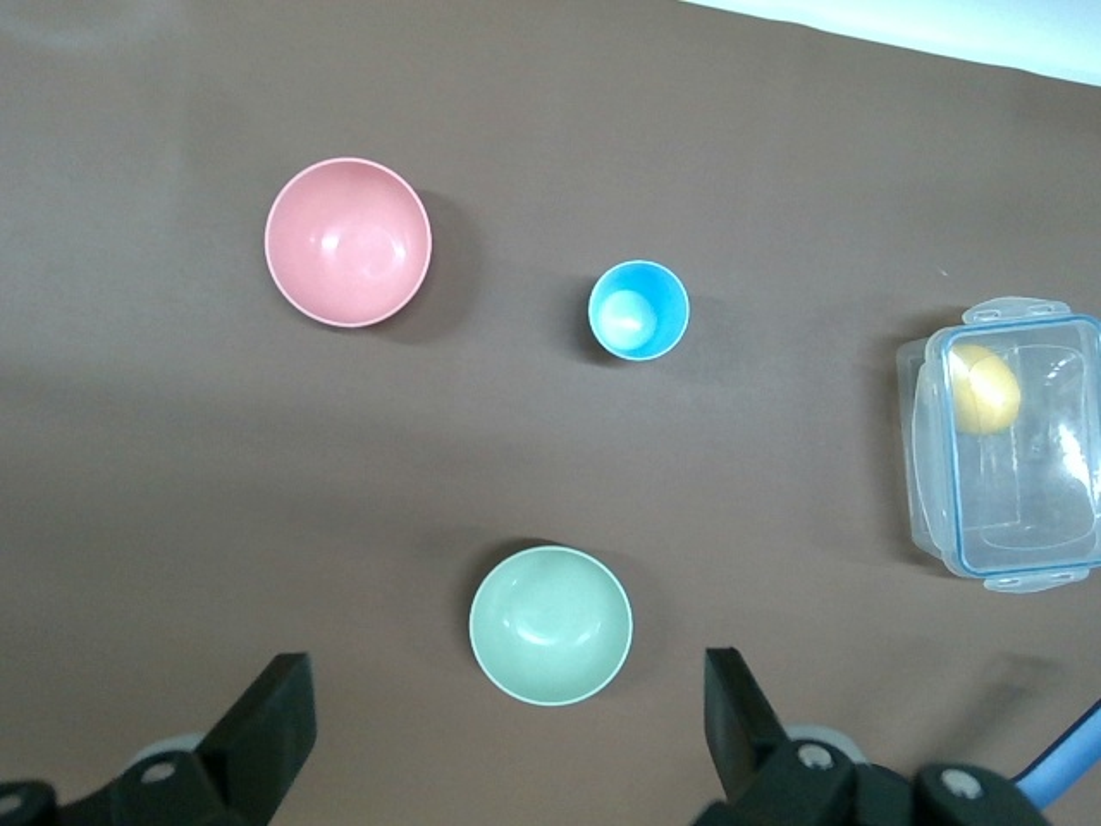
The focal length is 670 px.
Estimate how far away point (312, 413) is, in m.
0.593
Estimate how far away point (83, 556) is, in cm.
59.8
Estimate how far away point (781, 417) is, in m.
0.591
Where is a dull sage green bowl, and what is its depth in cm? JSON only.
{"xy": [551, 625], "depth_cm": 59.6}
